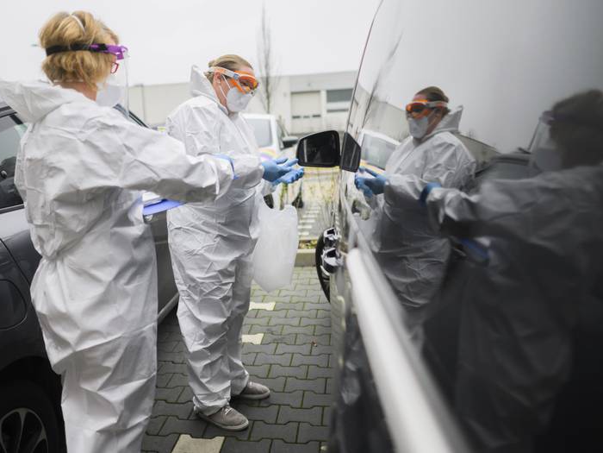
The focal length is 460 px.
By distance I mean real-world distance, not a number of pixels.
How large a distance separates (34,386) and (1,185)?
2.72 feet

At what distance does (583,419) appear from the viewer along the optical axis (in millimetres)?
417

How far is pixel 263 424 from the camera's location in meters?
2.47

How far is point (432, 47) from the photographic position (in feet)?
2.75

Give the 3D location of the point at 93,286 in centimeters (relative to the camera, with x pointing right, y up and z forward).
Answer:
(-68, -20, 150)

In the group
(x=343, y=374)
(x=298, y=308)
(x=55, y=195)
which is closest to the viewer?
(x=343, y=374)

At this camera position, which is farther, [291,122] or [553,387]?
[291,122]

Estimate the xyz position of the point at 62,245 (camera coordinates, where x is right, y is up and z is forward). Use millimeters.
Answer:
(-766, -61, 1466)

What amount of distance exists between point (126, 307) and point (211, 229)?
0.78 m

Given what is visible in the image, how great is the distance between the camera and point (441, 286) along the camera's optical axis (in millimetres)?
631

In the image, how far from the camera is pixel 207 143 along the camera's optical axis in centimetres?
220

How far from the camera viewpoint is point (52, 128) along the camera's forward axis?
141 cm

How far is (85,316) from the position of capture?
1.49 m

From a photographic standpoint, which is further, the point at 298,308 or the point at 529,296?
the point at 298,308

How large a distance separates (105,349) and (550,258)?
4.76ft

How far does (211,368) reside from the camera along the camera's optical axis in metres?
2.37

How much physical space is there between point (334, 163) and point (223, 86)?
698mm

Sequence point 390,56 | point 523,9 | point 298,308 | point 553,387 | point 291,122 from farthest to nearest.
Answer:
point 291,122
point 298,308
point 390,56
point 523,9
point 553,387

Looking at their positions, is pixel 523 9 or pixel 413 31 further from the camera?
pixel 413 31

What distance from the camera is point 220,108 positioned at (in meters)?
2.34

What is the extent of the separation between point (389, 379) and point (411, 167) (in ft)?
1.29

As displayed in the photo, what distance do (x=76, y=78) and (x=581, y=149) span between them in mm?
1554

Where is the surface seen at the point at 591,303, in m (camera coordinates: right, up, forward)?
(0.26, -0.07, 0.41)
